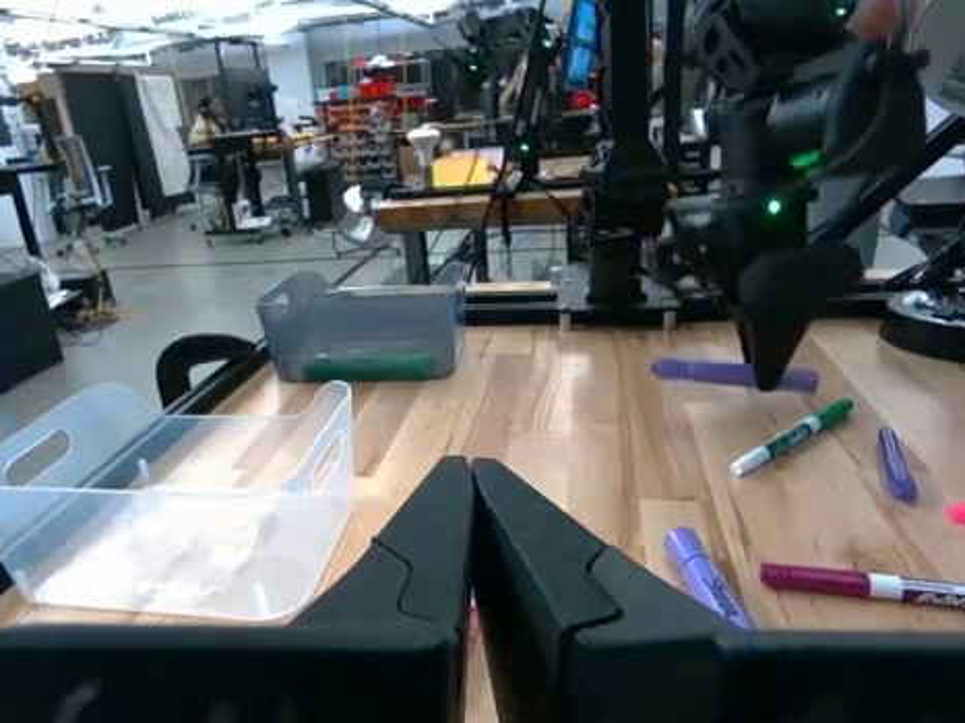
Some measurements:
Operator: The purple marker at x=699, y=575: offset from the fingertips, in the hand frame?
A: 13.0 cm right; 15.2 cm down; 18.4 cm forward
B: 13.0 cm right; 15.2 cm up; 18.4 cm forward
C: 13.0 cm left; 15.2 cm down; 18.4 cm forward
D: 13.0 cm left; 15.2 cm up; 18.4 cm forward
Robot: A
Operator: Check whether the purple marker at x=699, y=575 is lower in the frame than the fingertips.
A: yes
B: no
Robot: A
